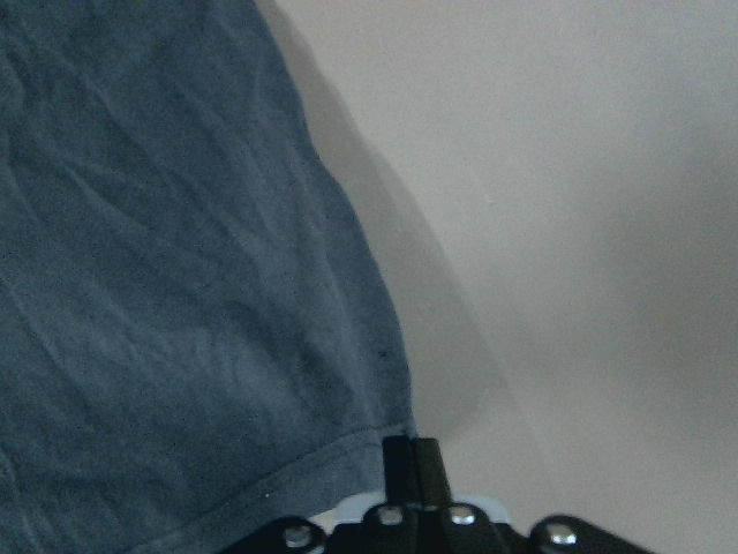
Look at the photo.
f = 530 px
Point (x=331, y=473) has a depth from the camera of 187 millimeters.
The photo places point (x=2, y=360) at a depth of 187 millimeters.
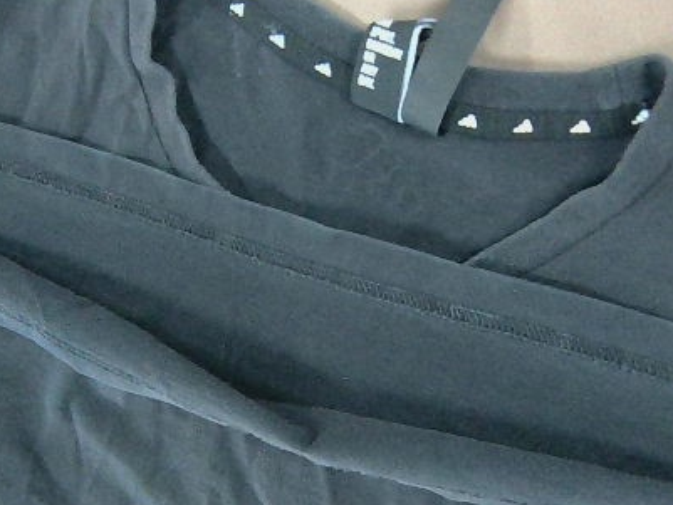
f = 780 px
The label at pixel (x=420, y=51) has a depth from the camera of 258 millimeters.
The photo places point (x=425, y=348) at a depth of 276 millimeters.
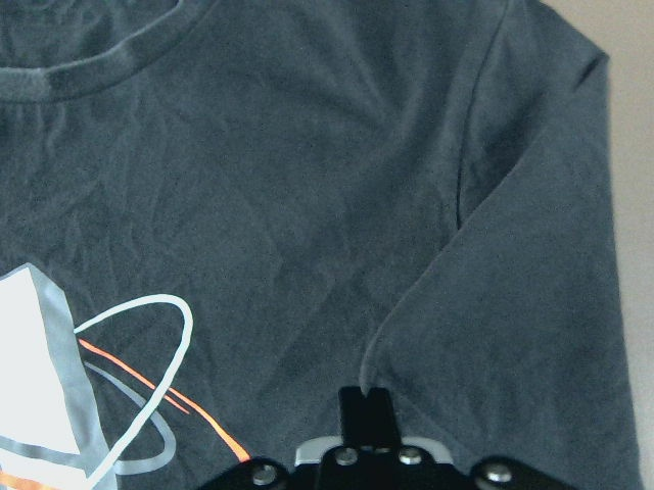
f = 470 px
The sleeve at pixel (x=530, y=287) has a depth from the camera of 192 millimeters.
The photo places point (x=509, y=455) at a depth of 184 millimeters.
